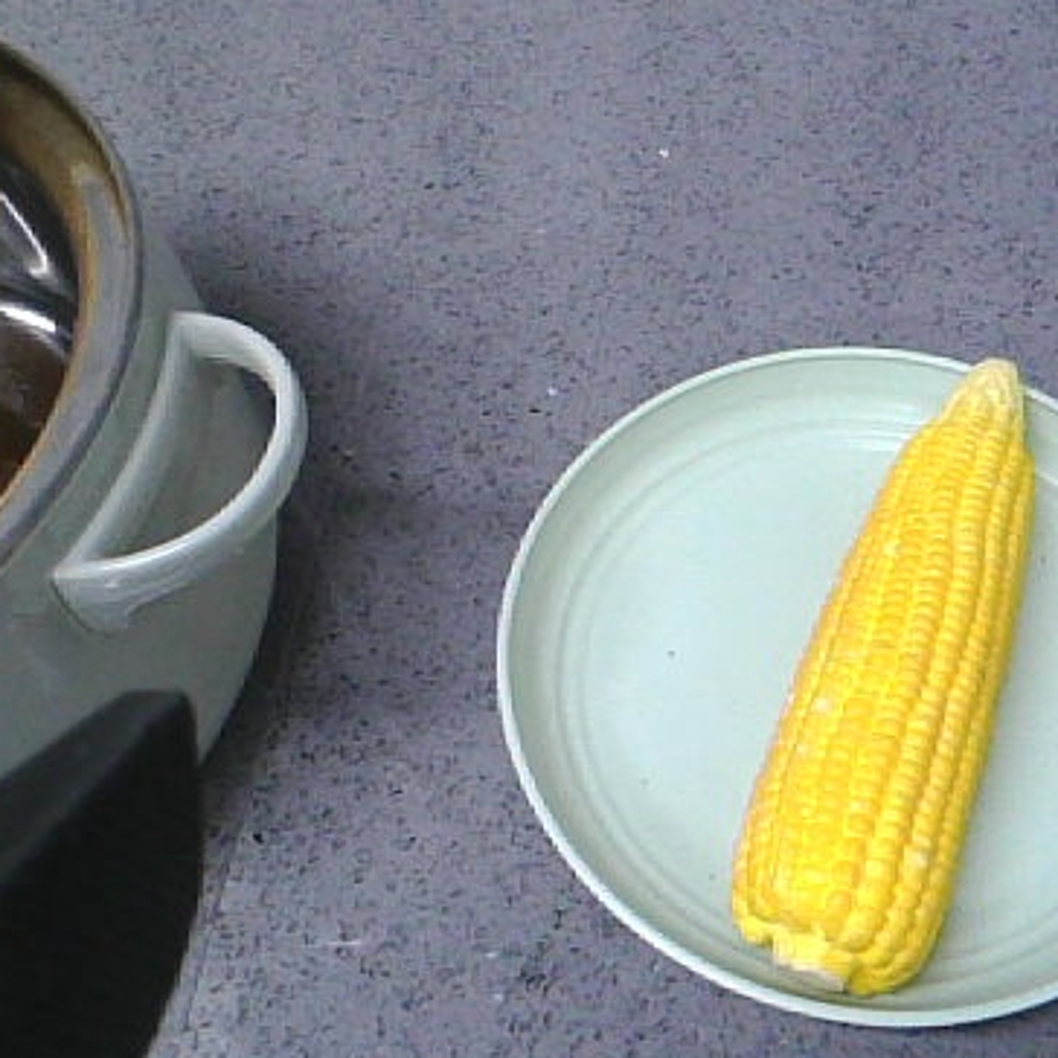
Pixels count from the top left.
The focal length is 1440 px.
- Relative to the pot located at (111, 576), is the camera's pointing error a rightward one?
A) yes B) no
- A
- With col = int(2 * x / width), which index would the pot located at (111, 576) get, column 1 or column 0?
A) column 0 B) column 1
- A
